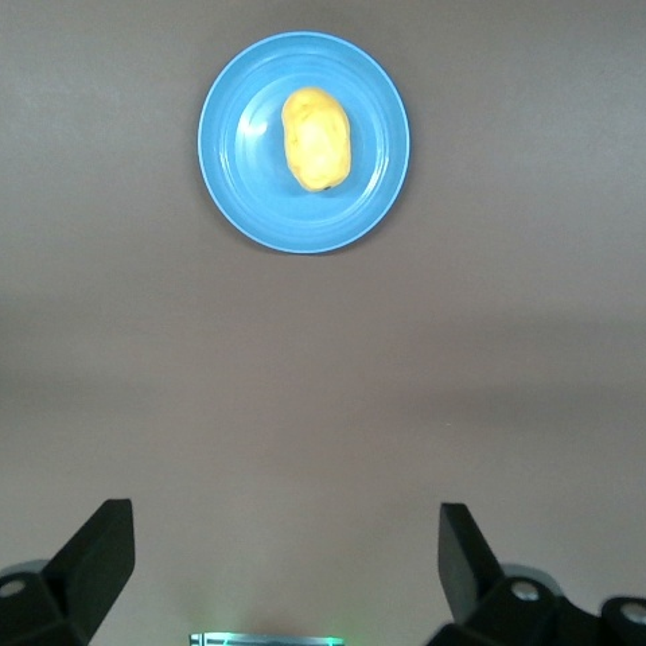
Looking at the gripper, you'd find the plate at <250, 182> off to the left in this shot.
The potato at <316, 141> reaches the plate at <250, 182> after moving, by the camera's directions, 2.6 inches to the left, 0.9 inches down and 1.9 inches forward.
